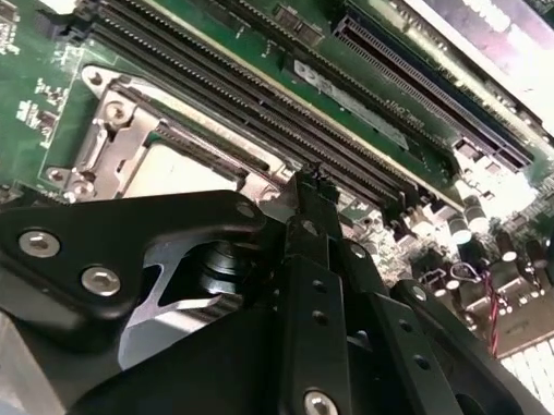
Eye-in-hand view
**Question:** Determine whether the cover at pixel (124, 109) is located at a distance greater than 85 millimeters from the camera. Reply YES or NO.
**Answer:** YES

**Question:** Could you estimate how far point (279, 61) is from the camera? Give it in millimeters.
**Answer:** It's 130 millimeters away.

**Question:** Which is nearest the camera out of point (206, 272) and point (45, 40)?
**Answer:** Point (206, 272) is nearer.

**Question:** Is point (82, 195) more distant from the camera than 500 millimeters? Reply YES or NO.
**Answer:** NO

